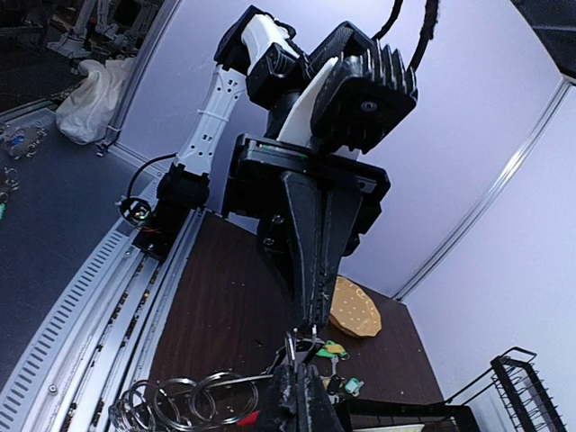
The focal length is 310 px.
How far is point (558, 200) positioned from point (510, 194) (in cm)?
17.1

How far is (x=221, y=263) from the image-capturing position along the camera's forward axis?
613 mm

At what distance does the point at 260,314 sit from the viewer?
0.56 metres

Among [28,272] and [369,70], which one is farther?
[28,272]

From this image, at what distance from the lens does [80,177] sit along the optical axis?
53.2 cm

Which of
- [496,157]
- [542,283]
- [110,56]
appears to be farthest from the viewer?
[110,56]

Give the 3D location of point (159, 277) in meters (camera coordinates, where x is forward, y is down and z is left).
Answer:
(0.485, 0.111, 0.228)

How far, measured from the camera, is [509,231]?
2.342 ft

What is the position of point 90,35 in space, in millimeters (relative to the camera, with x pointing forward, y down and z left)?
(902, -719, 816)

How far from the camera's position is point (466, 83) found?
0.67 meters

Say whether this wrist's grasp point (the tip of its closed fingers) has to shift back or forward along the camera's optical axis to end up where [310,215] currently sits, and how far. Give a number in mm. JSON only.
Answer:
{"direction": "forward", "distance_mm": 62}

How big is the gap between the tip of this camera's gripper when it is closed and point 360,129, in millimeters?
109

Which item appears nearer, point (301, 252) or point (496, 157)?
point (301, 252)

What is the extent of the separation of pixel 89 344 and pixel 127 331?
0.207ft

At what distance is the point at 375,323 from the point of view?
713 mm

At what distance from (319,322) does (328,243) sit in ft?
0.13

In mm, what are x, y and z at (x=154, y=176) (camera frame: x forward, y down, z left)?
(705, -91, 343)

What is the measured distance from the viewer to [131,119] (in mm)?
682

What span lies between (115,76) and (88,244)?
1.525 feet

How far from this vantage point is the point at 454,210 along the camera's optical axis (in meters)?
0.86

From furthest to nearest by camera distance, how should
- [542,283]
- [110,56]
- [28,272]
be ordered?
[110,56]
[542,283]
[28,272]

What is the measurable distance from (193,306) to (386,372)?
451 mm

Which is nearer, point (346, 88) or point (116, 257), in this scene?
point (346, 88)

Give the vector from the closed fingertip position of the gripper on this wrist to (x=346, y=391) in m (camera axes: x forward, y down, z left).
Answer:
(0.409, 0.278, -0.099)

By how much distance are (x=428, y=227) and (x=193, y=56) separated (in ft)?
2.66

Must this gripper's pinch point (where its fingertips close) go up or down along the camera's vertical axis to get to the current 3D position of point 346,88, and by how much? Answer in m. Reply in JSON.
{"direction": "up", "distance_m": 0.105}

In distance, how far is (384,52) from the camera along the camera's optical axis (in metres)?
0.11
